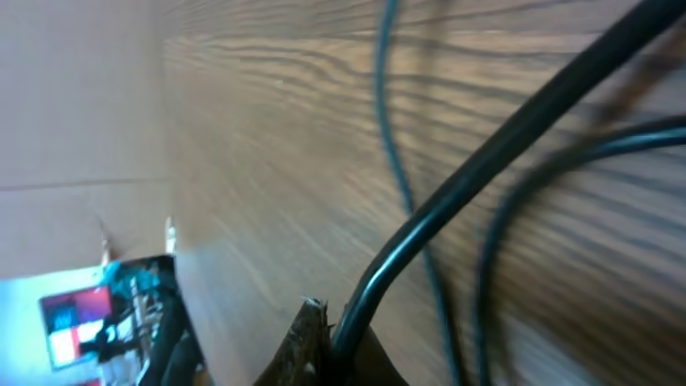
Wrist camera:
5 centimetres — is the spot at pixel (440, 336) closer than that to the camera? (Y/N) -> N
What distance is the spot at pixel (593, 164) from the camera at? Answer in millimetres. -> About 75 millimetres
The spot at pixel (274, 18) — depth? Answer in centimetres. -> About 19.8 centimetres
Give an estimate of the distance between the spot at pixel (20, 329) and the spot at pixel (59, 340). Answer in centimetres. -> About 23.9 centimetres
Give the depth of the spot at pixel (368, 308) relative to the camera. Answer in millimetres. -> About 77 millimetres
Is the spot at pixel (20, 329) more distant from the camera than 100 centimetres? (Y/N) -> Y
